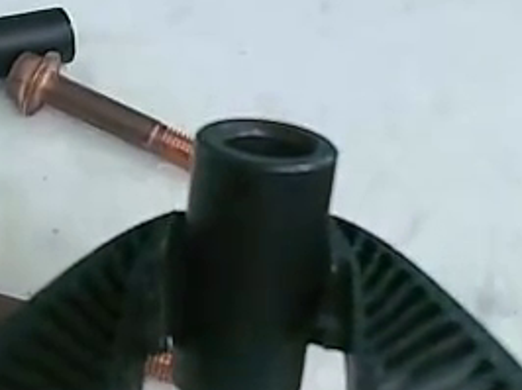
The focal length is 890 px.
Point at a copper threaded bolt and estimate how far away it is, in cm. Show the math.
Location: (36, 83)
Edge pixels: (11, 74), (182, 131)
Apparent size = sqrt((182 - 11)^2 + (131 - 74)^2) = 180 px
Real size: about 5.2 cm
Distance = focal length * real size / apparent size = 890 * 5.2 / 180 = 25.7 cm
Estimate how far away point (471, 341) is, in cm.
10.2
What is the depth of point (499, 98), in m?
0.31
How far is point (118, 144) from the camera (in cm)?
26.3
